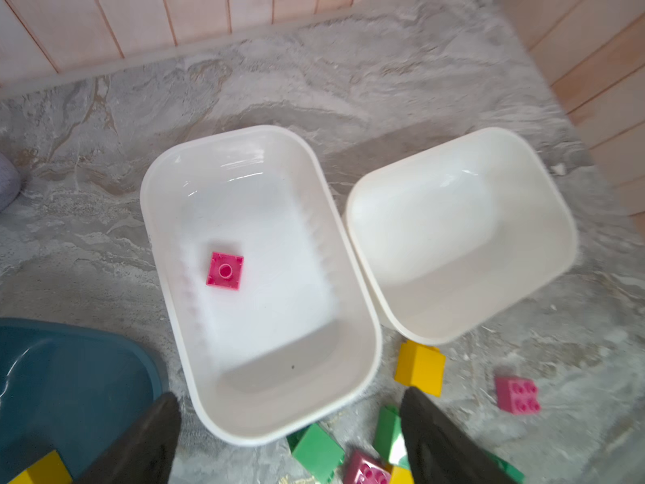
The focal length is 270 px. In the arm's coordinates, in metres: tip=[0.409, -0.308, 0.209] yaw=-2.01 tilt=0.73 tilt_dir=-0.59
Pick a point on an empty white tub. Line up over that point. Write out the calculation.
Empty white tub: pixel (455, 234)
Where the gripper would land: (260, 354)
Error right in the image ≈ 0.240 m
Error up in the image ≈ 0.127 m
Image right, in the arm's axes = (cos(yaw), sin(yaw)) = (cos(-2.01), sin(-2.01)) = (-0.425, -0.905)
Image up, in the arm's axes = (-sin(yaw), cos(yaw)) = (0.905, -0.425)
Move = error right × image right + error up × image up = 0.240 × (-0.425, -0.905) + 0.127 × (0.905, -0.425) = (0.013, -0.271) m
Goal = tip + move = (0.409, -0.308) + (0.013, -0.271) = (0.422, -0.579) m
Length of the move = √(0.013² + (-0.271)²) = 0.271 m
Already lined up (within 0.02 m)? 0.271 ≥ 0.02, so no
